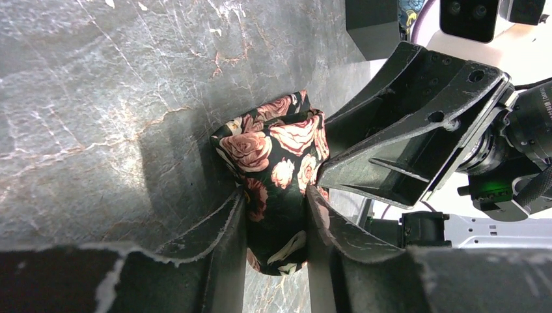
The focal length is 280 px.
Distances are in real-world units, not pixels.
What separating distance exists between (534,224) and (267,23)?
466 millimetres

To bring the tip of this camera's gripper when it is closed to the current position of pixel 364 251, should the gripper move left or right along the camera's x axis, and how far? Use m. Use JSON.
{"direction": "right", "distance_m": 0.022}

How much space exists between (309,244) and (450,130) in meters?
0.127

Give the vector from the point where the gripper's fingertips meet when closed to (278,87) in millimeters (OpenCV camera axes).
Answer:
(1, -71, 63)

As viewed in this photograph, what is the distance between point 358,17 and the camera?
16.99 inches

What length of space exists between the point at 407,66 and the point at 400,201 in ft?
0.315

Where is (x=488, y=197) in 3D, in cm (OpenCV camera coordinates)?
(19.8, 3.8, 26.5)

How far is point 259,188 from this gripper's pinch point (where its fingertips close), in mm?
32

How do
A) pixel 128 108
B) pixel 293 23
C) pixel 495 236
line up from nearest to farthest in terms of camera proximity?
pixel 128 108 < pixel 293 23 < pixel 495 236

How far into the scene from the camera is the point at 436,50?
209 millimetres

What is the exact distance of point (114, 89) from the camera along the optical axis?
0.094m

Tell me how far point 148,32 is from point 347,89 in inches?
15.09

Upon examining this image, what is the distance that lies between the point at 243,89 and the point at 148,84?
0.224ft

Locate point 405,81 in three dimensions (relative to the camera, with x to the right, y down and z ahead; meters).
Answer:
(0.091, -0.055, 0.205)

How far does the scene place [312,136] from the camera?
0.135 m

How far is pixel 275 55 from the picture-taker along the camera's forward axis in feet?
0.681

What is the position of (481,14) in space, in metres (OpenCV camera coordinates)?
(0.131, -0.093, 0.182)

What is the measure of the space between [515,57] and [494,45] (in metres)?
0.015

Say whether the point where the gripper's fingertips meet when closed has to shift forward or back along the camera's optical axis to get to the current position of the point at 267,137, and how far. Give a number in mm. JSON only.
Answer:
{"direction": "back", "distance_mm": 34}

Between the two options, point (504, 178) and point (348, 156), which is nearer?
point (348, 156)

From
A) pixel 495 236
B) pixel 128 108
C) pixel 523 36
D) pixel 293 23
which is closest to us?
pixel 128 108

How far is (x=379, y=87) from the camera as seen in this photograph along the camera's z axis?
0.200 meters

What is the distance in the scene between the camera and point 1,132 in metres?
0.068

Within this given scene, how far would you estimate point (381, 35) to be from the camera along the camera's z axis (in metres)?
0.466

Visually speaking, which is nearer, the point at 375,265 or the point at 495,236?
the point at 375,265

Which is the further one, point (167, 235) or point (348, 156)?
point (348, 156)

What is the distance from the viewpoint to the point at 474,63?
0.553 ft
